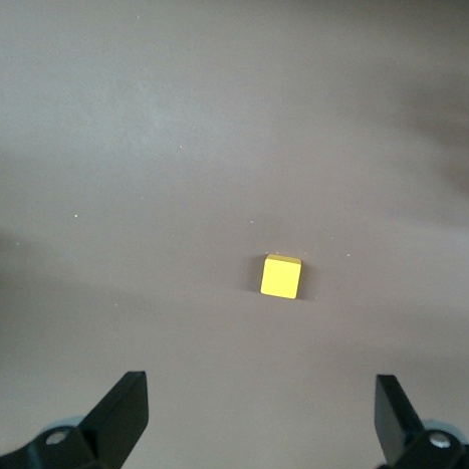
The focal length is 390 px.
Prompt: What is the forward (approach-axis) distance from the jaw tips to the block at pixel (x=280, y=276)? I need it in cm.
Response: 36.9 cm more.

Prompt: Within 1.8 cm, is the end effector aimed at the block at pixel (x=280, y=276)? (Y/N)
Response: N.

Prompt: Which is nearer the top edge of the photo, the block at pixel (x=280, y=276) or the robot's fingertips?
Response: The block at pixel (x=280, y=276) is closer to the top edge than the robot's fingertips.

